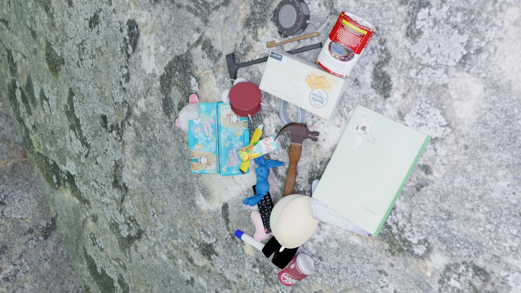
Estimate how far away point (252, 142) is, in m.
1.106
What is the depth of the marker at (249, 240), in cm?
122.3
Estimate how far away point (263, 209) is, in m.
1.110
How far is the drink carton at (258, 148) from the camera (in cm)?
107.7
